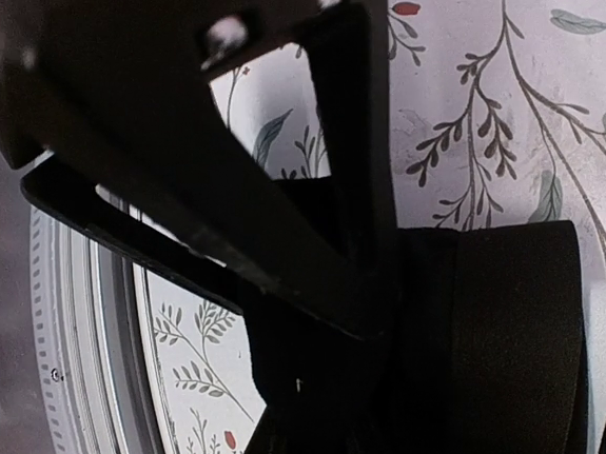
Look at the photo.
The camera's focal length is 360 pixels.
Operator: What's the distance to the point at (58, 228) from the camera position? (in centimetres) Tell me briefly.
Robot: 22.5 centimeters from the camera.
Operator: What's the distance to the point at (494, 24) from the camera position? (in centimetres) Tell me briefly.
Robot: 10.3 centimeters from the camera.
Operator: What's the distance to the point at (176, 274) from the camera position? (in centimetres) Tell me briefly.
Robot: 9.3 centimeters from the camera.
